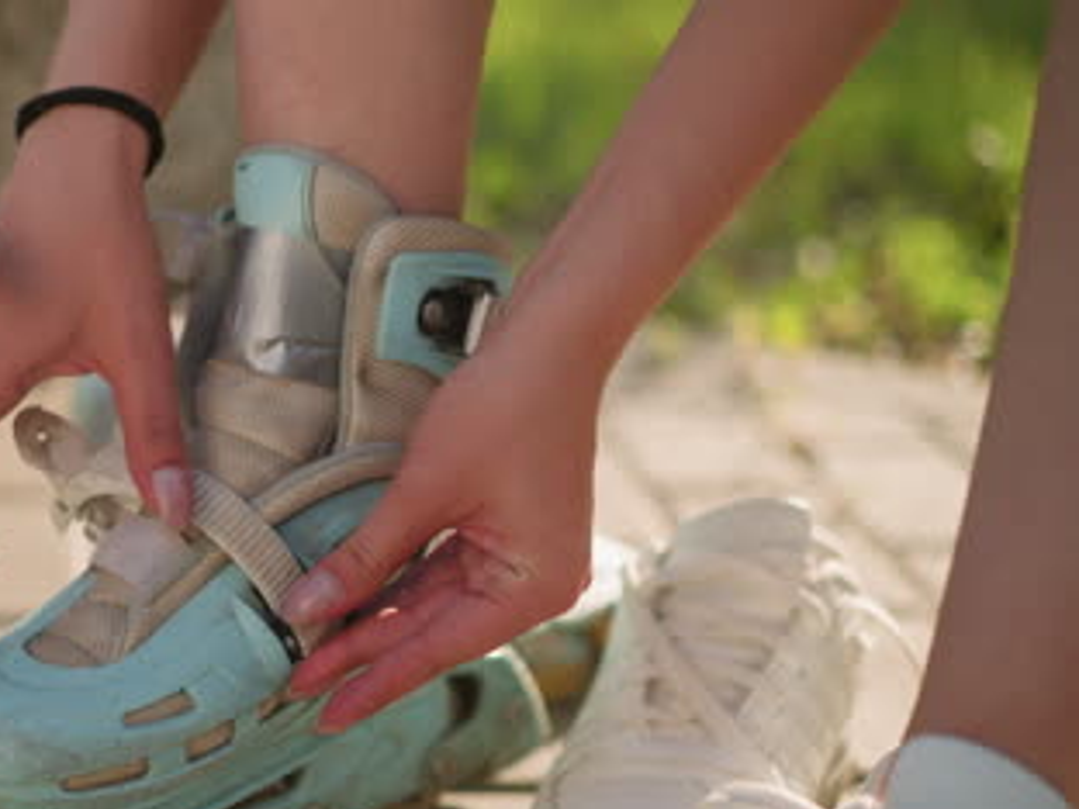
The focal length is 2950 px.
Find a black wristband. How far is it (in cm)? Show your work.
Location: (98, 101)
Opposite edges: (25, 101), (160, 126)
Size in pixels = √((160 − 25)² + (126 − 101)²) = 137 px
Real size ≈ 5.5 cm
Distance from the camera = focal length × real size / size in pixels = 2950 × 5.5 / 137 = 118.4 cm
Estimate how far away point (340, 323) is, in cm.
117.1
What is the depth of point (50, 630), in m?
1.144
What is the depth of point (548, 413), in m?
1.072
